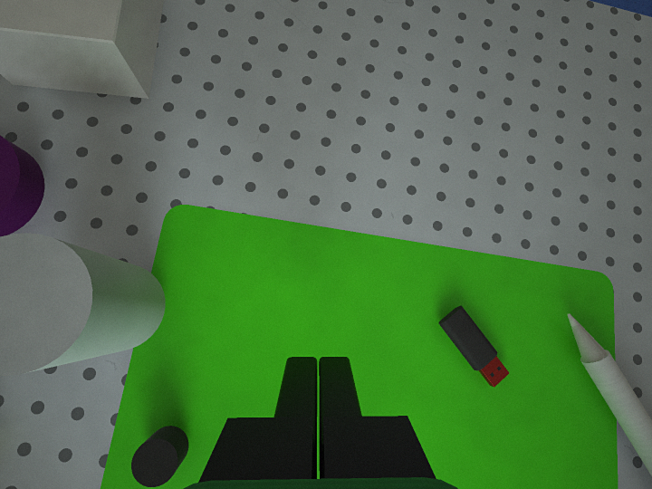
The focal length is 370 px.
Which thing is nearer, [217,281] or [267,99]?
[217,281]

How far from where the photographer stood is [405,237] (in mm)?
213

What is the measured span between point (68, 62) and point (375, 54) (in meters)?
0.171

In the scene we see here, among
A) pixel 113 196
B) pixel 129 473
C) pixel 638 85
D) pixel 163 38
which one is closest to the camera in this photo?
pixel 129 473

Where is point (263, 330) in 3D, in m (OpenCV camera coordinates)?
(-0.033, 0.046, 0.194)

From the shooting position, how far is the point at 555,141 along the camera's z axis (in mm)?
238

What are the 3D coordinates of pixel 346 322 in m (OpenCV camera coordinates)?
(0.011, 0.043, 0.200)

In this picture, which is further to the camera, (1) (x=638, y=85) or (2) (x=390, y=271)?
(1) (x=638, y=85)

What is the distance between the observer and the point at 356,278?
0.673 feet

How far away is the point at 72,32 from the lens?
0.542ft

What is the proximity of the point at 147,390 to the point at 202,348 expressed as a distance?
0.033 metres

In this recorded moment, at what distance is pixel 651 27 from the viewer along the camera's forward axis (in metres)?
0.265

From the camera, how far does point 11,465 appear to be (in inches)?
6.69

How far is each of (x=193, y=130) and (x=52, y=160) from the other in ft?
0.248

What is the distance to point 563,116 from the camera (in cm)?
24.2

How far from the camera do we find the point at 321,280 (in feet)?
0.665

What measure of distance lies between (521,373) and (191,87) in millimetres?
252
